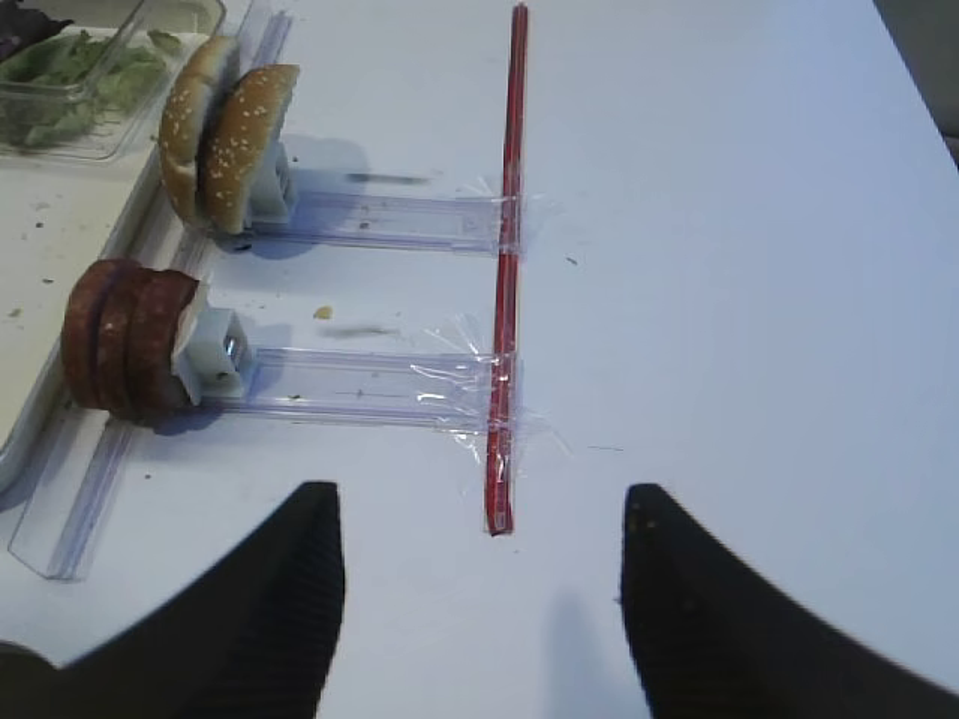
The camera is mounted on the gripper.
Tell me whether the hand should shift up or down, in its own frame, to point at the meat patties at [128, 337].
down
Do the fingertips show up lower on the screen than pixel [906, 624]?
no
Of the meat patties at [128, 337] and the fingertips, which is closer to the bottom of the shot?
the fingertips
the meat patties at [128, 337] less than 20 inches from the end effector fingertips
yes
